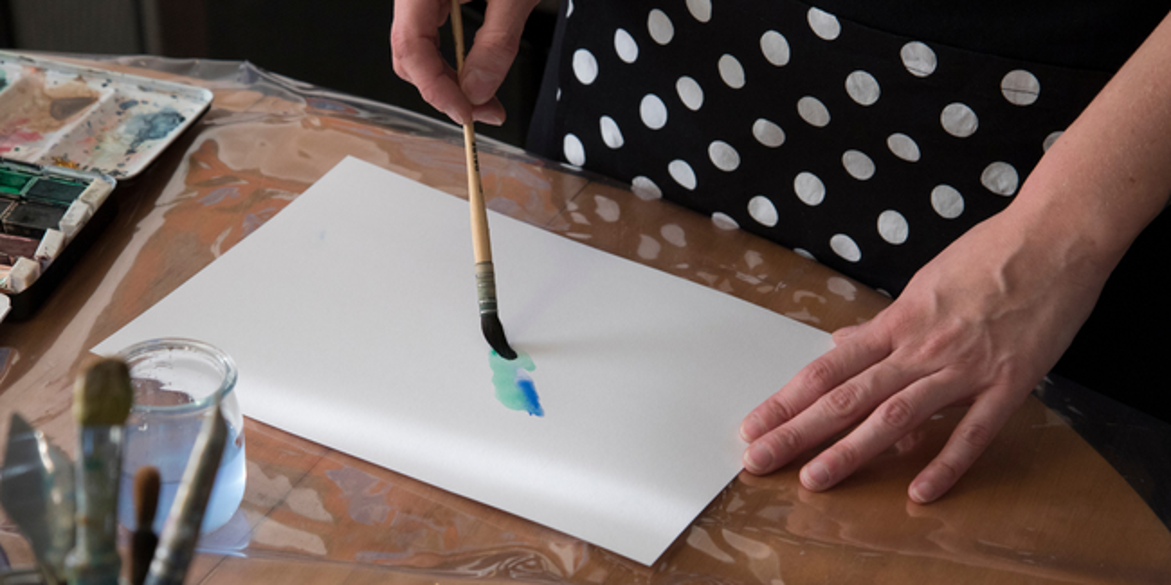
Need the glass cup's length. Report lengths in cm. 8.0 cm
